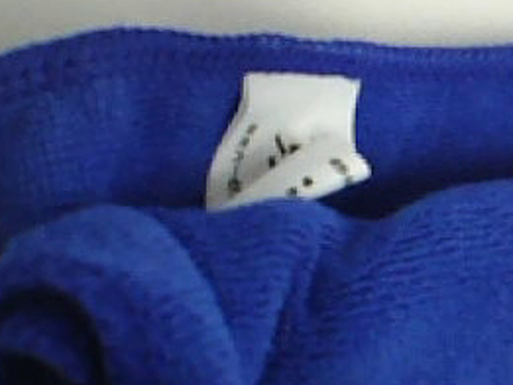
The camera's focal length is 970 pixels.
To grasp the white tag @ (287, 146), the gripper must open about 2.1 centimetres.
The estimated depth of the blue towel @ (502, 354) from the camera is 14.9 centimetres.
